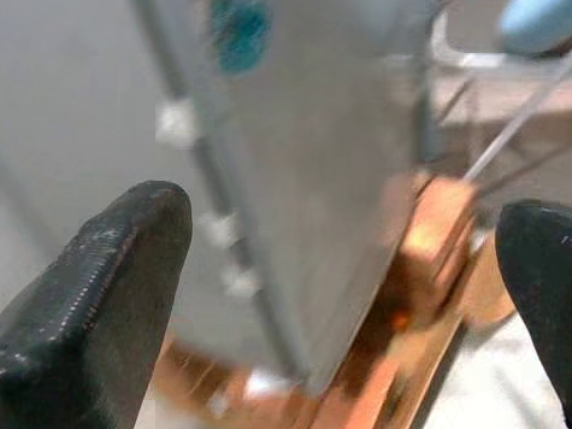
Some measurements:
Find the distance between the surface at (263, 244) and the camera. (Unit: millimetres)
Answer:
458 millimetres
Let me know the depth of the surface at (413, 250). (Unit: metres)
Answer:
0.858 metres
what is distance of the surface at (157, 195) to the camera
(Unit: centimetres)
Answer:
8.6 centimetres
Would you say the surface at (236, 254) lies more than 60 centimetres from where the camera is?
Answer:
no
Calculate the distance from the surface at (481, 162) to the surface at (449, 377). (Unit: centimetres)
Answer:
45.3 centimetres
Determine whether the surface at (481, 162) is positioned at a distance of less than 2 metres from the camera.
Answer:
yes
